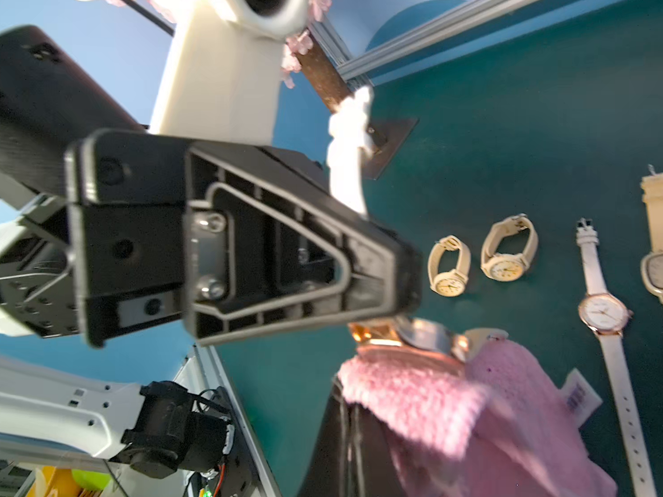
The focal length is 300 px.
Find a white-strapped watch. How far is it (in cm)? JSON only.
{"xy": [502, 267], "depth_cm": 30.1}
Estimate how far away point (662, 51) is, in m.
0.336
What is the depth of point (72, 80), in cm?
13.6
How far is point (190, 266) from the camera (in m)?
0.111
